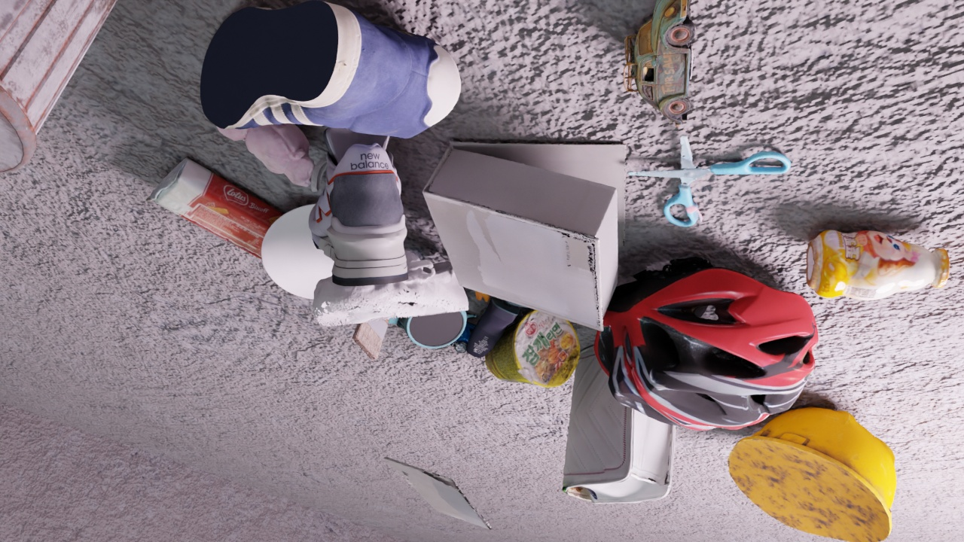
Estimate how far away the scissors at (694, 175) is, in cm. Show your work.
Edge pixels: (669, 222), (785, 155)
Actual span parallel to the image plane ≈ 11.7 cm
Apparent span = sqrt((785 - 669)^2 + (222 - 155)^2) = 134 px
Focal length ≈ 690 px
Depth = focal length * actual span / apparent span = 690 * 11.7 / 134 = 60.2 cm
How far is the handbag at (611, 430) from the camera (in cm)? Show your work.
Edge pixels: (591, 348), (591, 502)
Actual span parallel to the image plane ≈ 20.2 cm
Apparent span = 502 - 348 = 154 px
Depth = focal length * actual span / apparent span = 690 * 20.2 / 154 = 90.5 cm
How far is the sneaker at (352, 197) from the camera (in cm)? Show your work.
Edge pixels: (353, 132), (357, 285)
Actual span parallel to the image plane ≈ 13.9 cm
Apparent span = sqrt((357 - 353)^2 + (285 - 132)^2) = 153 px
Depth = focal length * actual span / apparent span = 690 * 13.9 / 153 = 62.7 cm
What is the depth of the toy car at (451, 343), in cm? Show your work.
Edge pixels: (400, 323), (473, 328)
Actual span parallel to the image plane ≈ 9.8 cm
Apparent span = sqrt((473 - 400)^2 + (328 - 323)^2) = 73 px
Depth = focal length * actual span / apparent span = 690 * 9.8 / 73 = 92.6 cm
